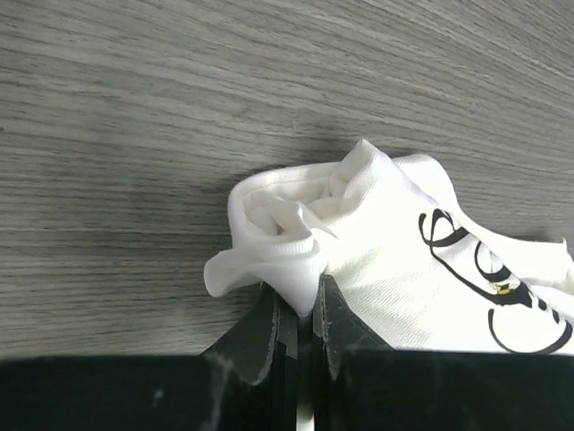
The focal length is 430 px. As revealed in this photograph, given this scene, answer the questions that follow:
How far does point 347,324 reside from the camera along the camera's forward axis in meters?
0.10

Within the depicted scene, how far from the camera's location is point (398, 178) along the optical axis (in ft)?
0.51

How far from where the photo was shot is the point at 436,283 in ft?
0.54

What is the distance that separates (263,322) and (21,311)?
7.1cm

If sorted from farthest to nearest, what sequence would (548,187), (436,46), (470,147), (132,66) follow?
(548,187), (470,147), (436,46), (132,66)

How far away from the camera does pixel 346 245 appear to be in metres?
0.15

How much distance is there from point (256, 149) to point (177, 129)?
0.03 meters

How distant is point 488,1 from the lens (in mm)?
191

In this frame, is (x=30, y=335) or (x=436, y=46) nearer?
(x=30, y=335)

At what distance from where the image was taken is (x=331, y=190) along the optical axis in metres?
0.15

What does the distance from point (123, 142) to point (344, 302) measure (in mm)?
76

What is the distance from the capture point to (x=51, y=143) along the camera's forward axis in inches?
4.55

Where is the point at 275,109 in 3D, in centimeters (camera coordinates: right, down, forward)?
(-0.3, -3.6, 14.8)

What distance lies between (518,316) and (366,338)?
127 millimetres

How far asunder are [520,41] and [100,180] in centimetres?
20.4

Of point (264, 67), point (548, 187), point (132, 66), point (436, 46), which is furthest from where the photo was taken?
point (548, 187)

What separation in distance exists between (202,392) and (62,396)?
10 millimetres

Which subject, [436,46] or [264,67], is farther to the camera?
[436,46]

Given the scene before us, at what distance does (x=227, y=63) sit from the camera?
135mm

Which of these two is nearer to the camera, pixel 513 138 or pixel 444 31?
pixel 444 31

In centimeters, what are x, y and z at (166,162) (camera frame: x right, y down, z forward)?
(-3.6, -1.6, 13.2)

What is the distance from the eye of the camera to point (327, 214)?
14.7 centimetres

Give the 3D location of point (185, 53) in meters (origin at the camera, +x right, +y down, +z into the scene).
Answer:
(-0.029, -0.047, 0.128)
